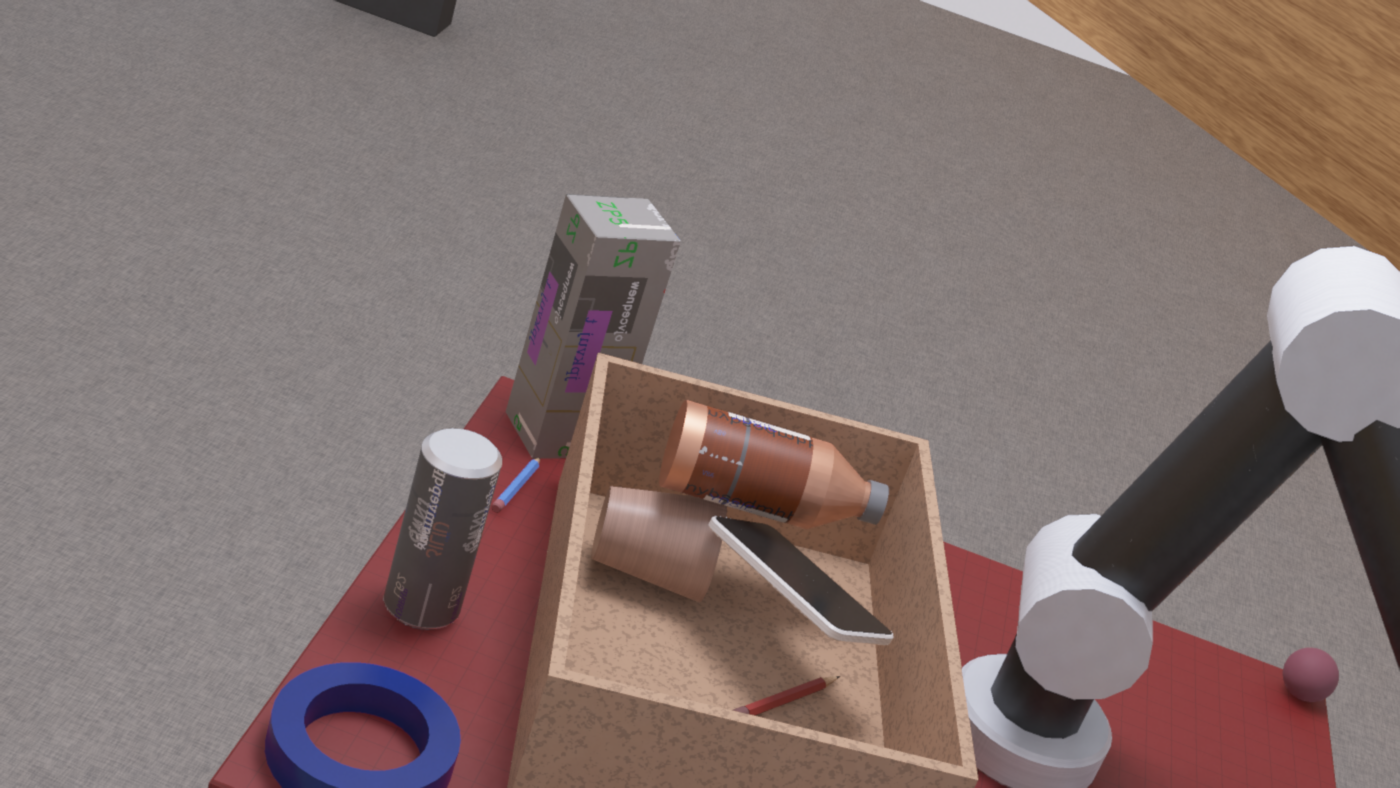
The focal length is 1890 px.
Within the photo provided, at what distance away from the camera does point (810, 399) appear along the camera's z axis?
130.47 inches

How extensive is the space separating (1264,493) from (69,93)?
2829mm

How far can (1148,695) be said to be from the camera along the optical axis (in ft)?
4.744

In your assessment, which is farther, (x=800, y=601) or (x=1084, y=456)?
(x=1084, y=456)

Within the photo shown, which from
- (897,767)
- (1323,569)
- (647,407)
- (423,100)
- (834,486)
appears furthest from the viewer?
(423,100)

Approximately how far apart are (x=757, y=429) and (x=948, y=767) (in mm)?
314

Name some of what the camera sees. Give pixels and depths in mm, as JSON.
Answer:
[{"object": "box", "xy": [588, 311], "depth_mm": 1417}, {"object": "pencil", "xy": [515, 486], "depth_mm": 1427}]

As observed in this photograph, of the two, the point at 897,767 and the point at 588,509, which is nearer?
the point at 897,767

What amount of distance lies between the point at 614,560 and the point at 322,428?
155.5cm

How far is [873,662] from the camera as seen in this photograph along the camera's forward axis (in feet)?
4.514

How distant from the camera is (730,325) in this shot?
346.4 centimetres

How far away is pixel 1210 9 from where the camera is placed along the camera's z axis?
17.157 feet

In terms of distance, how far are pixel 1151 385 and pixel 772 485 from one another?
2.585 m

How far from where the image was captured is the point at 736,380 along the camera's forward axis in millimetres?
3296

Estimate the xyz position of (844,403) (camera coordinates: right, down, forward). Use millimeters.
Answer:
(256, 17, 3337)

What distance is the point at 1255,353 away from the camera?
404.3 centimetres

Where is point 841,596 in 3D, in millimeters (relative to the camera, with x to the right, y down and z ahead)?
(97, 139, 1298)

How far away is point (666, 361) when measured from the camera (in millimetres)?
3282
